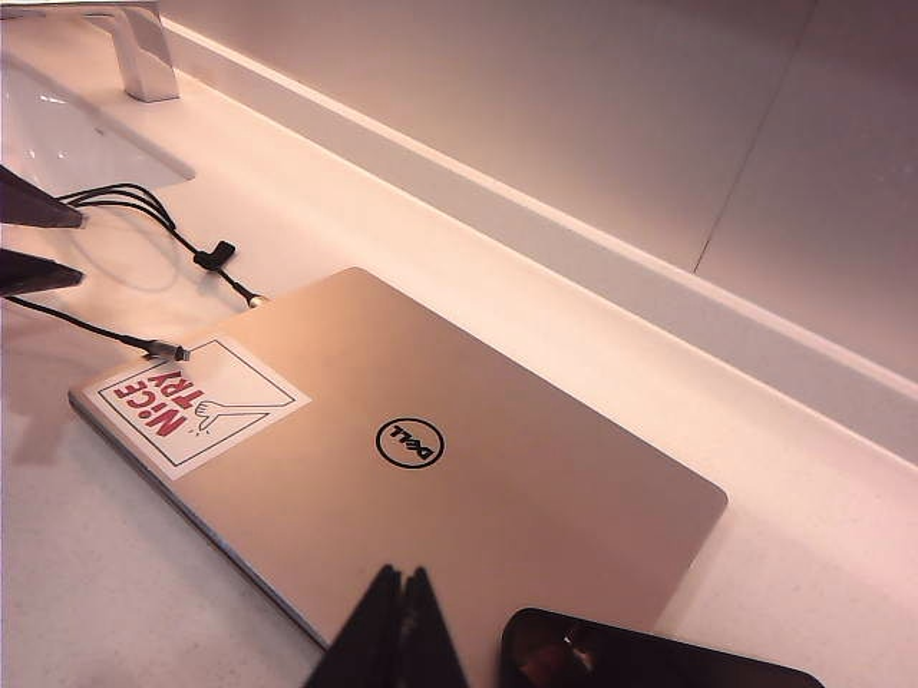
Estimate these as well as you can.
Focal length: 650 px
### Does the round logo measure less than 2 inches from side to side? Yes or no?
yes

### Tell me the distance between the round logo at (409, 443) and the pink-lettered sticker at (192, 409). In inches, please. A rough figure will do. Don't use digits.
five inches

